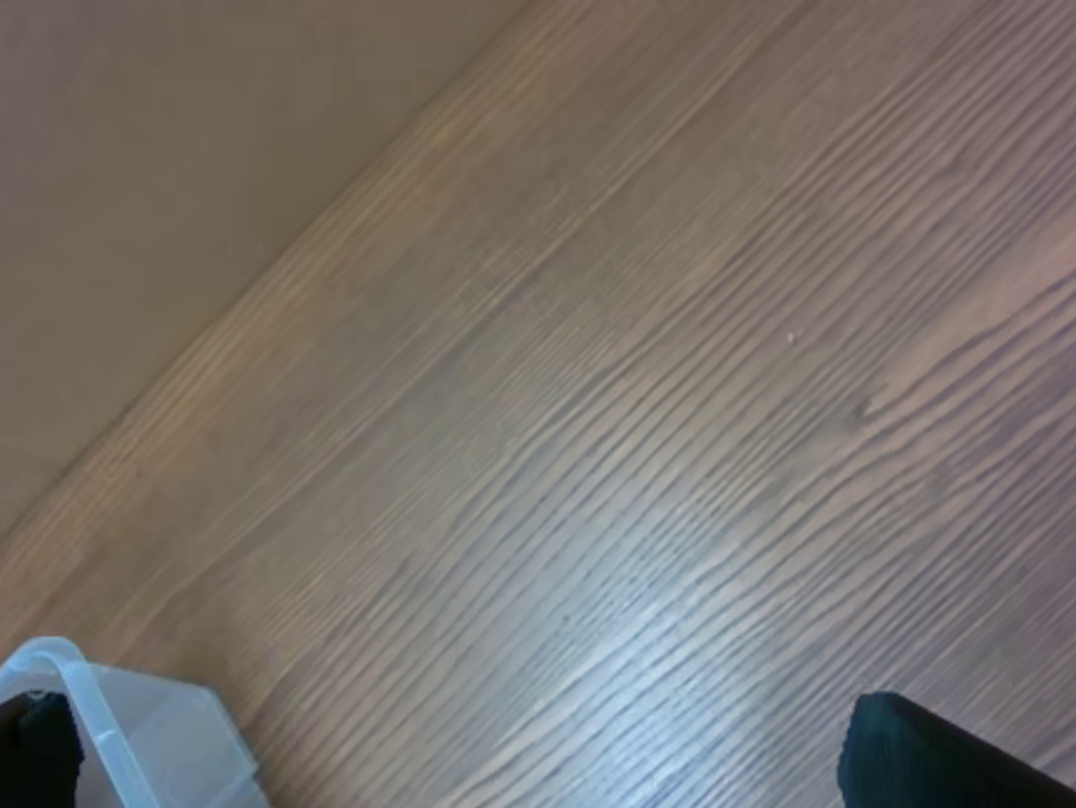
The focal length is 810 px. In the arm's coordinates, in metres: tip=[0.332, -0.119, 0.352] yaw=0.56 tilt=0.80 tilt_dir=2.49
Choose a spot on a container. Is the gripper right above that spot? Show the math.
Container: pixel (170, 804)
Going straight down, the gripper lands at: (691, 709)
Gap right in the picture ~ -0.233 m
Gap up in the picture ~ -0.044 m
Picture right, in the arm's axes = (cos(yaw), sin(yaw)) = (cos(0.56), sin(0.56)) = (0.847, 0.531)
Picture up, in the arm's axes = (-sin(yaw), cos(yaw)) = (-0.531, 0.847)
Move = gap right * picture right + gap up * picture up = -0.233 * (0.847, 0.531) + (-0.044) * (-0.531, 0.847) = (-0.174, -0.161) m
New position = tip + move = (0.332, -0.119) + (-0.174, -0.161) = (0.158, -0.280) m
Distance to move = sqrt((-0.174)**2 + (-0.161)**2) = 0.237 m
Lined up (within 0.02 m)? 0.237 >= 0.02, so no
